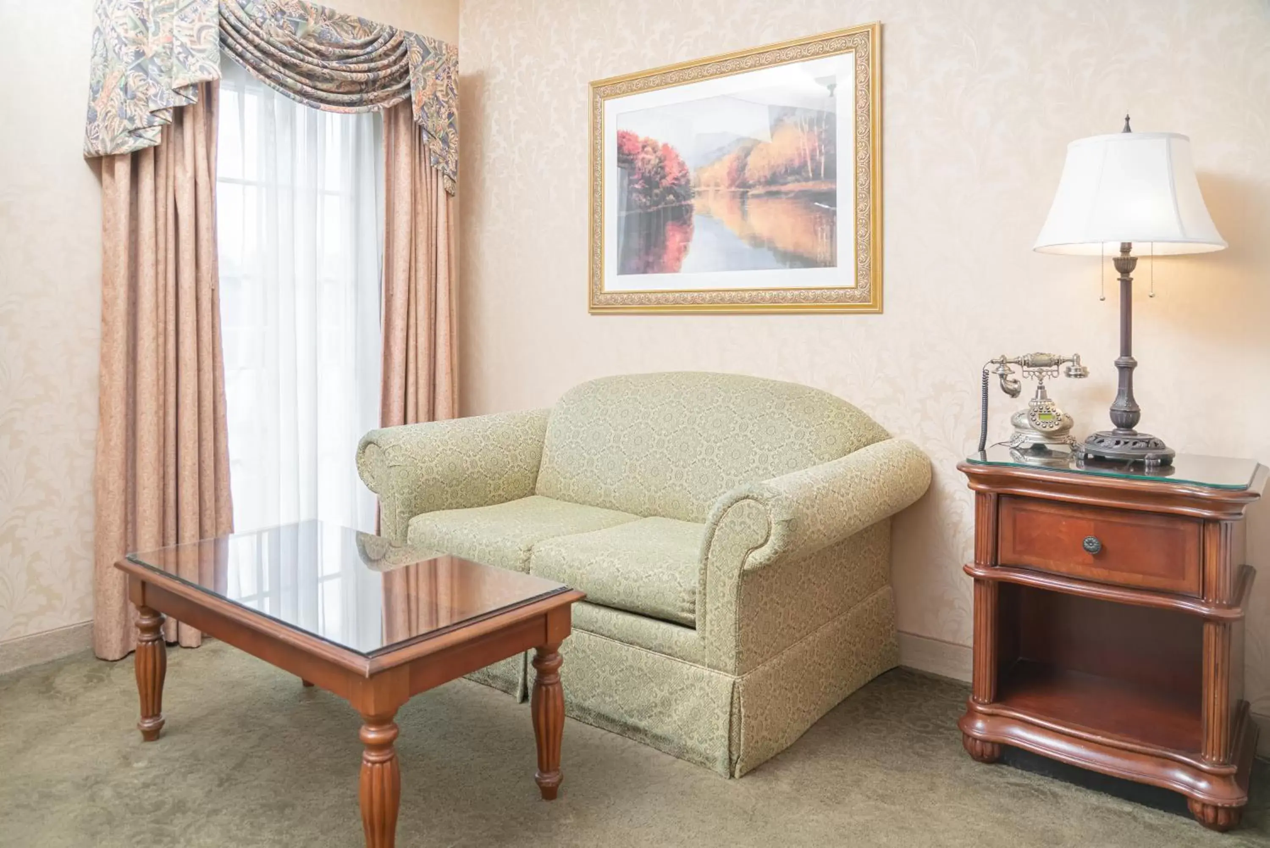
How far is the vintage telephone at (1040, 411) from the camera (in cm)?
263.5
